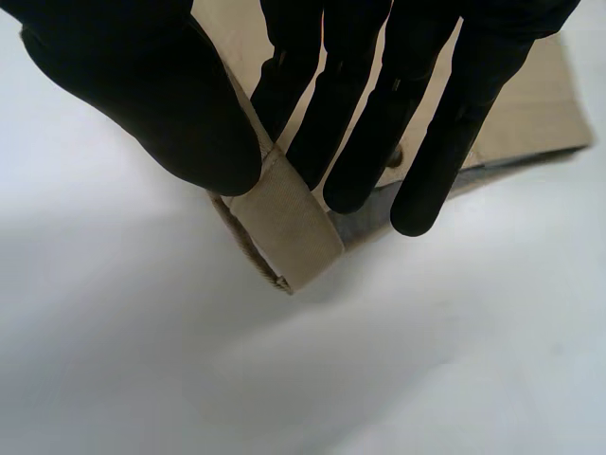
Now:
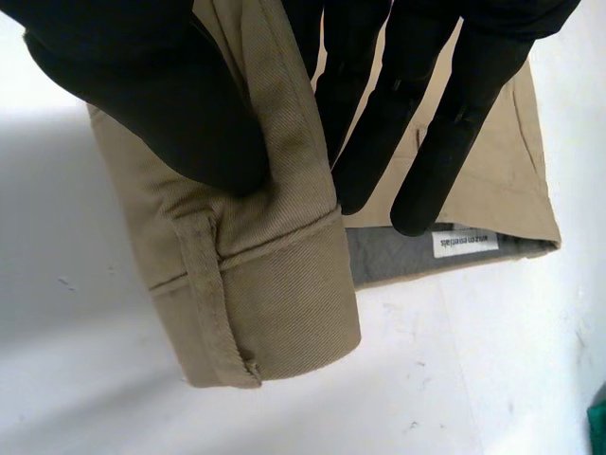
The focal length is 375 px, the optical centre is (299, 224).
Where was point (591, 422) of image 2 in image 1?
out of view
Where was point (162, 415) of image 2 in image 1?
[198, 344]
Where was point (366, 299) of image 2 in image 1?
[376, 245]
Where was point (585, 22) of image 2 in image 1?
out of view
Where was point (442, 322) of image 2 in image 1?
[460, 265]
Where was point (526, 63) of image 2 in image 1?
hidden
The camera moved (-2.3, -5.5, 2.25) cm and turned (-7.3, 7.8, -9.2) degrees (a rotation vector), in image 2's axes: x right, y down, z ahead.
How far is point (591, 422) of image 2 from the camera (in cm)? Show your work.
Same point in image 1: out of view, so can't triangulate
Depth ≈ 30.9 cm
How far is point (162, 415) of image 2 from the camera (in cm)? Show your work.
Same point in image 1: (198, 344)
Lens distortion: small
With the camera's turn undone = (198, 344) rotated by (7.3, -7.8, 9.2) degrees = (130, 276)
Parallax in y = 276 - 415 = -139 px
Pixels from centre = 276 - 224 = 52 px
Depth = (focal length * move down - pixels from centre * move ahead) / parallax = (375 * (-5.5) - 52 * 2.25) / (-139) = (-2062.5 - 117) / (-139) = -2179.5 / (-139) = 15.7 cm
